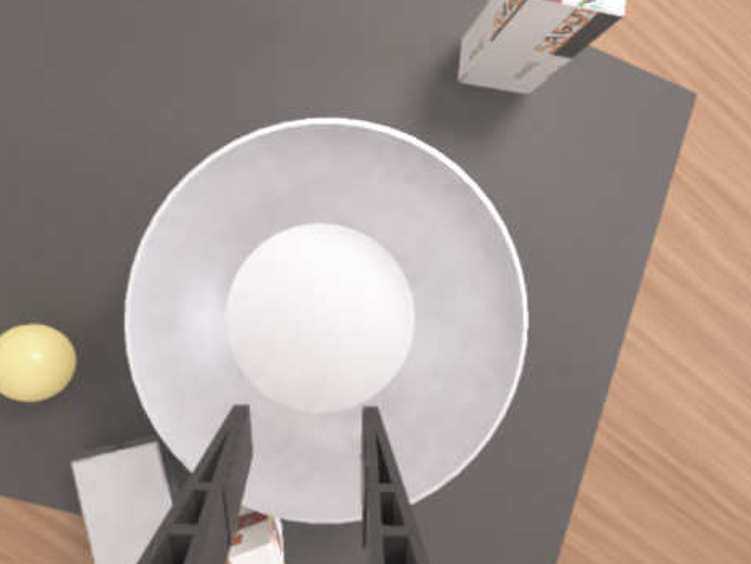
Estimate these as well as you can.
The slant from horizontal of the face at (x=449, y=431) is 73°.
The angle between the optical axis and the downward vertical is 11°.
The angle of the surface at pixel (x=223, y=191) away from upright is 21°.
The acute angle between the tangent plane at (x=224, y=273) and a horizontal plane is 45°.
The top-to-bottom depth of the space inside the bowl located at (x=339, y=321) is 53 millimetres.
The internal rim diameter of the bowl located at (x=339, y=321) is 130 millimetres.
